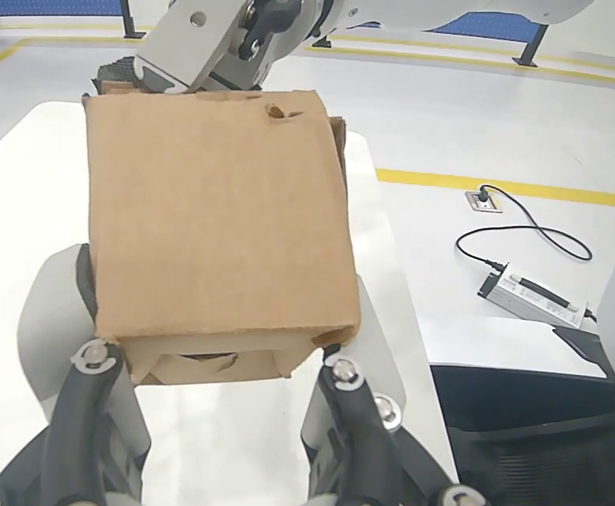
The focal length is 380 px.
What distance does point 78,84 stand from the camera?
2.077 meters

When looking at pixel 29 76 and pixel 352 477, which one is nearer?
pixel 352 477

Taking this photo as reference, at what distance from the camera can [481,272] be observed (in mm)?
1414

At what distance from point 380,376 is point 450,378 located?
648mm

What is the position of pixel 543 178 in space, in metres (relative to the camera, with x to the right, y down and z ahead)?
(1.046, -0.329, 1.923)

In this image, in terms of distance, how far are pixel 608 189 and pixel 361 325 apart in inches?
89.33

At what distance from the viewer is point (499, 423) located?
693 mm

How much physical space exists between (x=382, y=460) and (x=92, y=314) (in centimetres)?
7.8

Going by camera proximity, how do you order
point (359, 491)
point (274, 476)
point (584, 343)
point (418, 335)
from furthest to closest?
point (584, 343) > point (418, 335) > point (274, 476) > point (359, 491)

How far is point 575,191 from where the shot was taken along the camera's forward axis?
1.885m

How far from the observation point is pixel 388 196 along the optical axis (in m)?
1.673

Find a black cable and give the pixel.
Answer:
(526,228)

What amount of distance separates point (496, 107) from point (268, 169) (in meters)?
2.679

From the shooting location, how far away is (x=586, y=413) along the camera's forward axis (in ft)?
2.245

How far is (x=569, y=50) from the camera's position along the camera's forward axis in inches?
123.64

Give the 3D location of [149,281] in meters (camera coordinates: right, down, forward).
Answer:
(-0.041, 0.007, 0.093)

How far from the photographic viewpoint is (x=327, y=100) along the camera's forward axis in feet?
7.481

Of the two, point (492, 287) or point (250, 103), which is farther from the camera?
point (492, 287)
